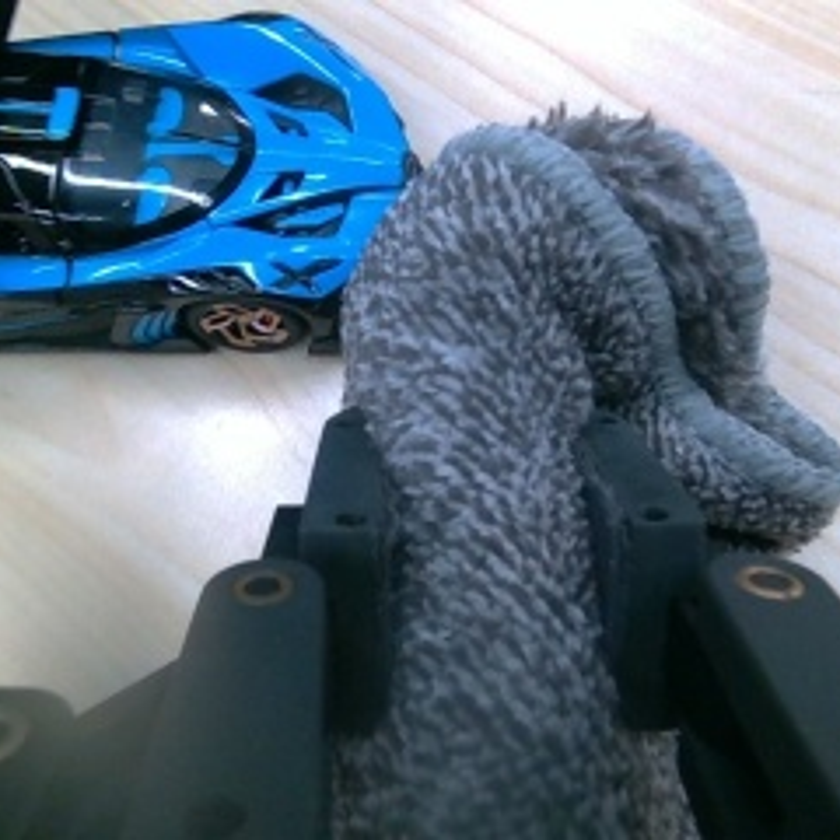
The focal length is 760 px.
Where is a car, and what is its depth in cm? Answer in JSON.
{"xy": [176, 162], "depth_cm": 14.1}
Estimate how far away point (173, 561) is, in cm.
13.9
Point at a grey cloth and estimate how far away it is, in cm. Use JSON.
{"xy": [558, 288], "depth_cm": 7.4}
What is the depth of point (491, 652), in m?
0.063
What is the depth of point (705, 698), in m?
0.062
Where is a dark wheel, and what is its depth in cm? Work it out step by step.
Position in the image: (246, 323)
Endpoints: (187, 325), (306, 325)
Size in pixels = 306 - 187 = 119 px
Actual size ~ 2.3 cm
Distance from the camera = focal length * actual size / size in pixels = 760 * 2.3 / 119 = 14.7 cm
